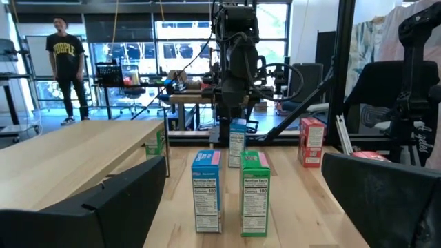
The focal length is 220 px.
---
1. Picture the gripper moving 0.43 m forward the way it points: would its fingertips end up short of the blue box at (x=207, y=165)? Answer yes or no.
No.
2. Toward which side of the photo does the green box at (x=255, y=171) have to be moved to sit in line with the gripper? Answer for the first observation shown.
left
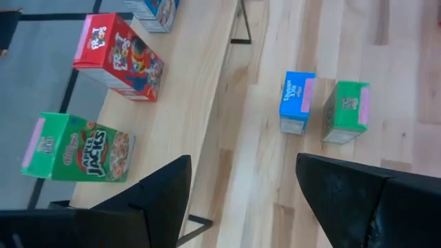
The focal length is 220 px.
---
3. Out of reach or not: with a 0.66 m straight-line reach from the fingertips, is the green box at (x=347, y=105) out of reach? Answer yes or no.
No.
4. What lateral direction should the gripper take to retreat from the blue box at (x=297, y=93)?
left
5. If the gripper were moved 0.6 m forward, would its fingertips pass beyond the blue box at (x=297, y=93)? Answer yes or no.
Yes.
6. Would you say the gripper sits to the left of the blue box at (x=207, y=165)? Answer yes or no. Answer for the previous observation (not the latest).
No.
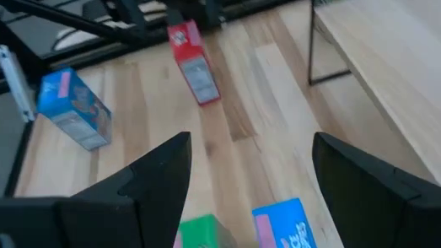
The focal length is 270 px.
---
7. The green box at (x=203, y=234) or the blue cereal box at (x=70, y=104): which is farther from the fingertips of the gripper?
blue cereal box
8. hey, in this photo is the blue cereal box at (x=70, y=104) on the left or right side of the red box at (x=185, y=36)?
left
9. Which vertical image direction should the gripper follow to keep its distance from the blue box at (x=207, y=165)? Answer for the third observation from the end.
up
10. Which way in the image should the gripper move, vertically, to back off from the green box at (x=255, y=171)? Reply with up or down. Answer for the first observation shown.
up
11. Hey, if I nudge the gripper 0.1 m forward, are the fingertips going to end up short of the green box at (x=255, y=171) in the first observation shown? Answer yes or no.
Yes.
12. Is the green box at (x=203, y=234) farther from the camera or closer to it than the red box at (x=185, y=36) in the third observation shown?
closer
